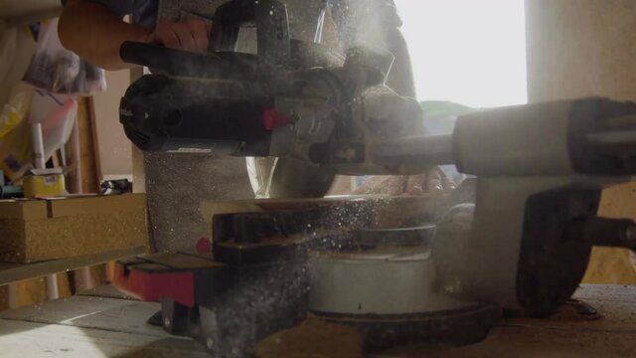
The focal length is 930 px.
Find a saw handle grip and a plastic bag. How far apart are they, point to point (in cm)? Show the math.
Saw handle grip: pixel (184, 62), depth ≈ 107.4 cm
Plastic bag: pixel (62, 67), depth ≈ 222.4 cm
Gap in the image plane ≈ 47.8 cm
Depth gap = 222.4 - 107.4 = 115.0 cm
Distance = √(gap in the image plane² + depth gap²) = √(47.8² + 115.0²) = 124.5 cm
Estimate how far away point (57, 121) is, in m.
2.39
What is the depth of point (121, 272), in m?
1.05
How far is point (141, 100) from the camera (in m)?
1.06
